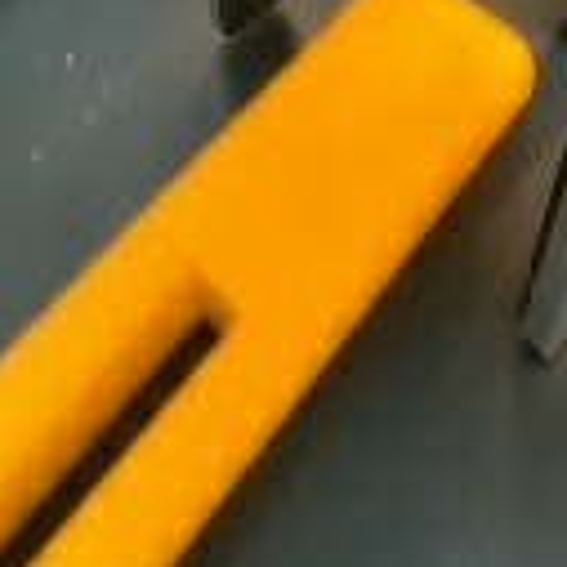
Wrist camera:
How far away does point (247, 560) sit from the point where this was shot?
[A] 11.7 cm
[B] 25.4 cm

A

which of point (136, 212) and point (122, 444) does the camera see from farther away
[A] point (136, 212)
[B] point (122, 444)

A

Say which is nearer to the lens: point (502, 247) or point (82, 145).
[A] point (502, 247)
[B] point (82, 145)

A

